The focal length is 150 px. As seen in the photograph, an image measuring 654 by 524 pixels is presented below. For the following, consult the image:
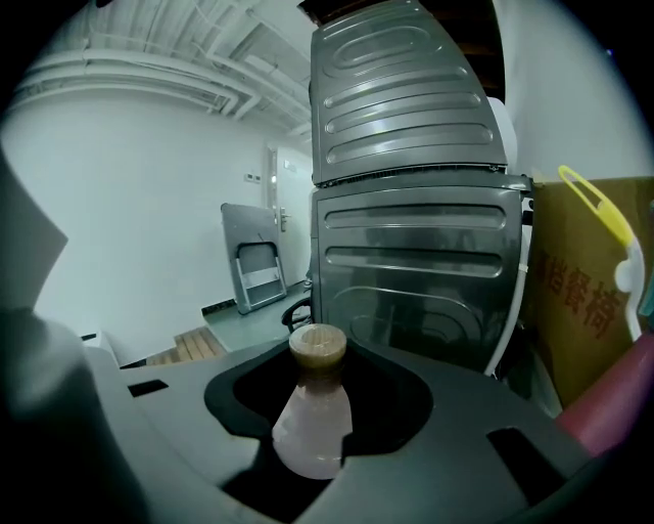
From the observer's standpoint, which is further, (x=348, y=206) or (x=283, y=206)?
(x=283, y=206)

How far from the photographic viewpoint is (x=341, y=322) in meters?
0.445

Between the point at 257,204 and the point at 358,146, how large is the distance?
1781 millimetres

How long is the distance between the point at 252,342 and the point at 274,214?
1.457 m

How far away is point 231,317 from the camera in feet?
4.440

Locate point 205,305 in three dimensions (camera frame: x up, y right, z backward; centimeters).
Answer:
(-44.0, -124.3, -135.3)

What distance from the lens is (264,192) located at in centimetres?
184.0

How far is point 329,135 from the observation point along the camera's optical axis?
36.3cm

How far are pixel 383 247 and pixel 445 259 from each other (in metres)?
0.136

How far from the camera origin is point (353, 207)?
36.7 cm

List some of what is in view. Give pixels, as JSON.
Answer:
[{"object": "small pale bottle", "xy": [309, 435]}]

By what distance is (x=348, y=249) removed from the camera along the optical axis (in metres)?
0.392

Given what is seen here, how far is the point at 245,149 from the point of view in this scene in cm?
153.3

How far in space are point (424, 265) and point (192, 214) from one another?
1814 mm

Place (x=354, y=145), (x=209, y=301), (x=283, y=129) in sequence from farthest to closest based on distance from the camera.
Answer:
(x=283, y=129)
(x=209, y=301)
(x=354, y=145)

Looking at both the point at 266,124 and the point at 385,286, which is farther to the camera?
the point at 266,124

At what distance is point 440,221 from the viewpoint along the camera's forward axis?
0.877ft

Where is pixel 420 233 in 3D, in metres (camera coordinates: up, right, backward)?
(0.062, 0.200, -0.295)
